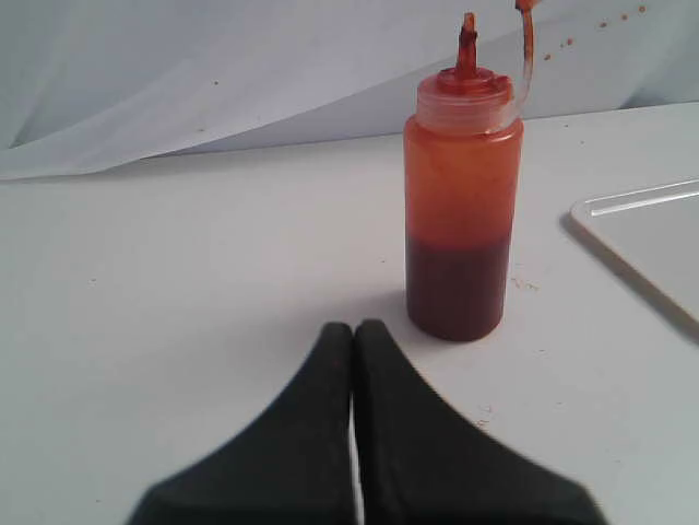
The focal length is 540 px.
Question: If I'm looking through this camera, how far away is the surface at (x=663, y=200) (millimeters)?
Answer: 503 millimeters

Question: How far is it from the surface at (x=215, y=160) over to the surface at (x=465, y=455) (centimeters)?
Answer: 64 centimeters

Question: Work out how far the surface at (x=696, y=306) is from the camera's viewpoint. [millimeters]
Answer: 382 millimeters

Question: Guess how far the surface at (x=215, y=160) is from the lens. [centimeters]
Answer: 67 centimeters

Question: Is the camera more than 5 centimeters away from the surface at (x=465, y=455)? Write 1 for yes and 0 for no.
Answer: 1

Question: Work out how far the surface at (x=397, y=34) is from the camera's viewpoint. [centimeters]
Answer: 60 centimeters

